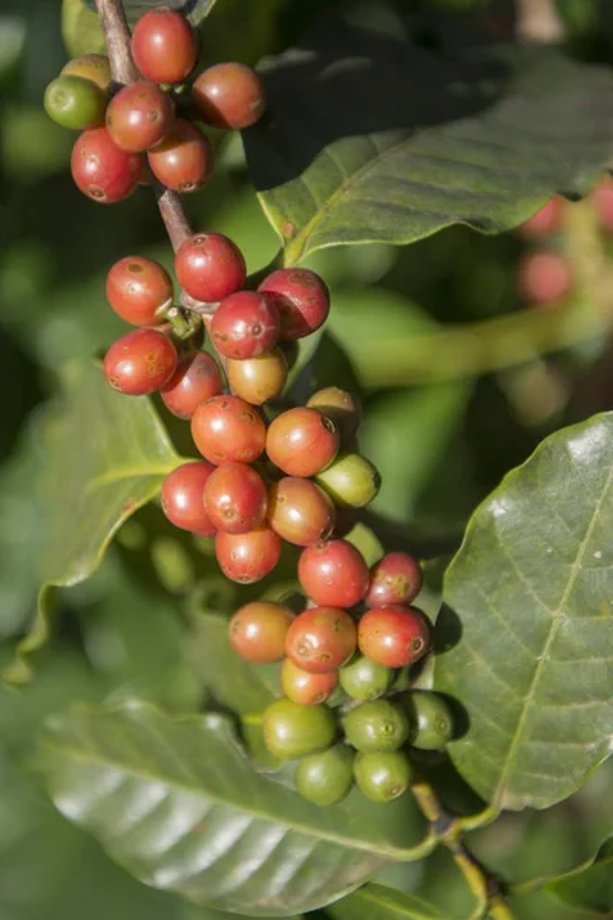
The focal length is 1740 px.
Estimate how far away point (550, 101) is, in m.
0.420
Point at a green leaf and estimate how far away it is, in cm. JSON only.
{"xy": [207, 813], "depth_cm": 36.5}
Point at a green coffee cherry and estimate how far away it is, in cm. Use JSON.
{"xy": [298, 729], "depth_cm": 33.3}
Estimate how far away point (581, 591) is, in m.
0.331
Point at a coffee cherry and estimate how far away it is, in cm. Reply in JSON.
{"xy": [164, 46], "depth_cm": 32.1}
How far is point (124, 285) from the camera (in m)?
0.327
